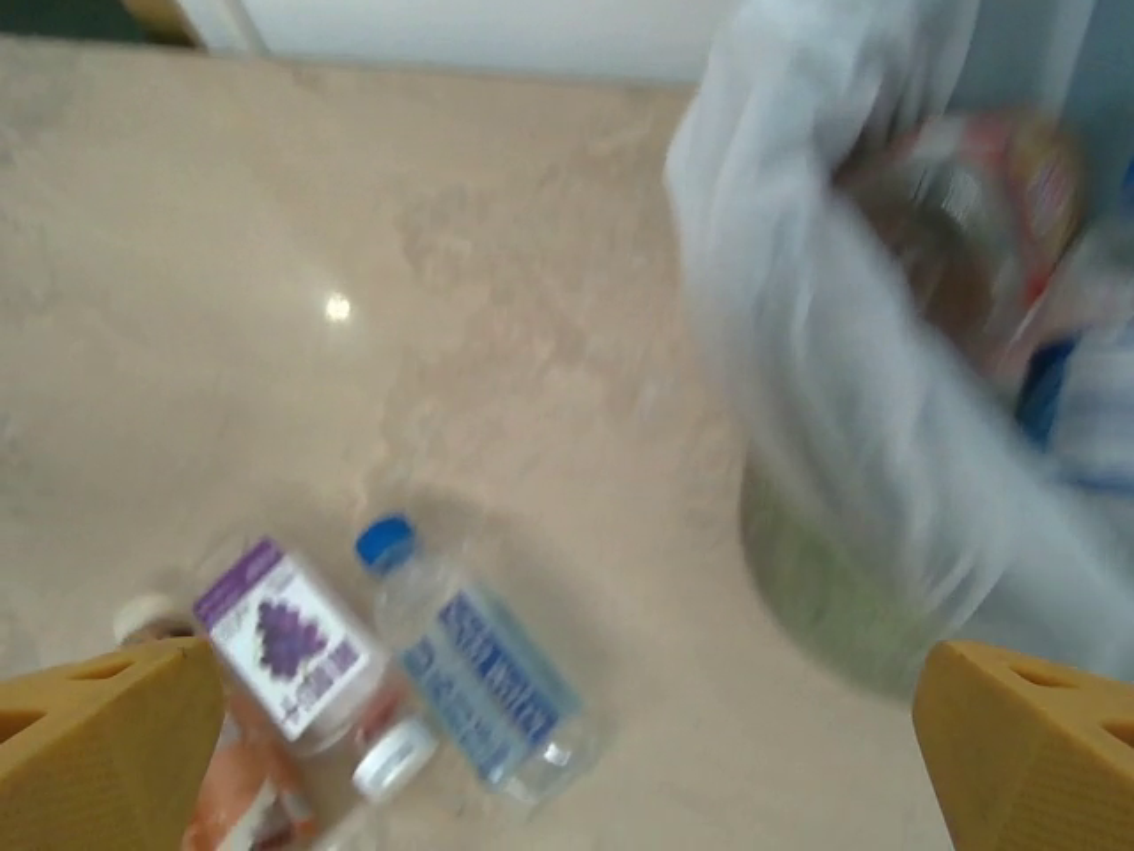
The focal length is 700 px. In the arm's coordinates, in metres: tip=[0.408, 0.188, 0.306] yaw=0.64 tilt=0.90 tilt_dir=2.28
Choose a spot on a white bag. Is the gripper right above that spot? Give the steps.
White bag: pixel (876, 435)
Spot straight below the gripper: (626, 722)
Error right in the picture ≈ 0.054 m
Error up in the picture ≈ 0.042 m
Picture right, in the arm's axes = (cos(yaw), sin(yaw)) = (cos(0.64), sin(0.64)) = (0.802, 0.597)
Picture up, in the arm's axes = (-sin(yaw), cos(yaw)) = (-0.597, 0.802)
Move = error right × picture right + error up × picture up = 0.054 × (0.802, 0.597) + 0.042 × (-0.597, 0.802) = (0.018, 0.066) m
Goal = tip + move = (0.408, 0.188) + (0.018, 0.066) = (0.426, 0.254) m
Distance to move = √(0.018² + 0.066²) = 0.068 m
Lined up (within 0.02 m)? 0.068 ≥ 0.02, so no
